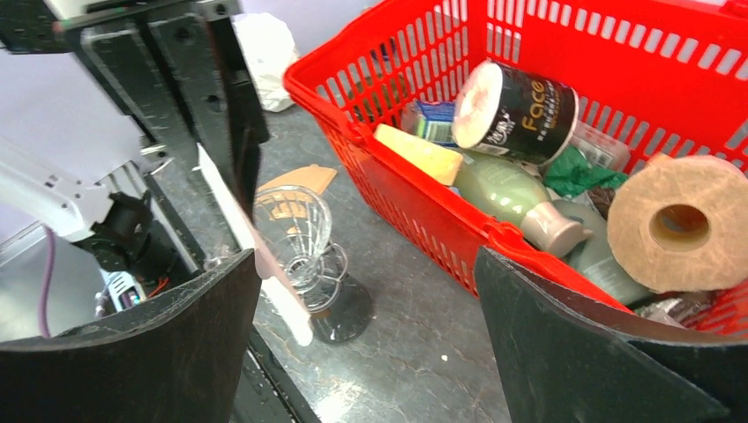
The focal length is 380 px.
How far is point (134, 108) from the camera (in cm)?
17.9
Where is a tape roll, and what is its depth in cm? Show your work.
Position in the image: (678, 207)
Edge pixels: (677, 159), (677, 290)
Apparent size = 290 - 159 = 131 px
Actual size ≈ 11.2 cm
Distance = focal length · actual size / apparent size = 380 · 11.2 / 131 = 32.5 cm
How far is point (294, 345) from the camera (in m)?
0.483
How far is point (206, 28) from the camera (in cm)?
17.5
